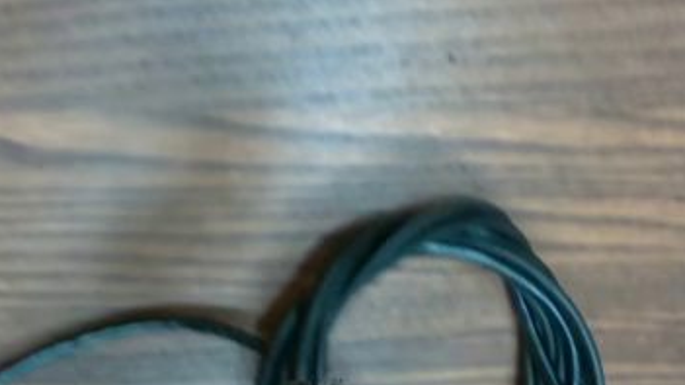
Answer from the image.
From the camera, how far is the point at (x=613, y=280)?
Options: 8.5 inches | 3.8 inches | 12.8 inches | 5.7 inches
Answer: 8.5 inches
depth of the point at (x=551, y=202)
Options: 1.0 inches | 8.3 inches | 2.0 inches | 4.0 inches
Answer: 8.3 inches
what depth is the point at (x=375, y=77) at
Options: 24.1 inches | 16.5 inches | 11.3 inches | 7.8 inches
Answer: 7.8 inches
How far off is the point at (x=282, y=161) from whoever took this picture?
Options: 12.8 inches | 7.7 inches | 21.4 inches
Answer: 7.7 inches
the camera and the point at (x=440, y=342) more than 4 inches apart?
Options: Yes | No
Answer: Yes
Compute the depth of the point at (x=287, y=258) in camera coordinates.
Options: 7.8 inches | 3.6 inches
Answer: 7.8 inches
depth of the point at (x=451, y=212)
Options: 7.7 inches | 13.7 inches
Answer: 7.7 inches
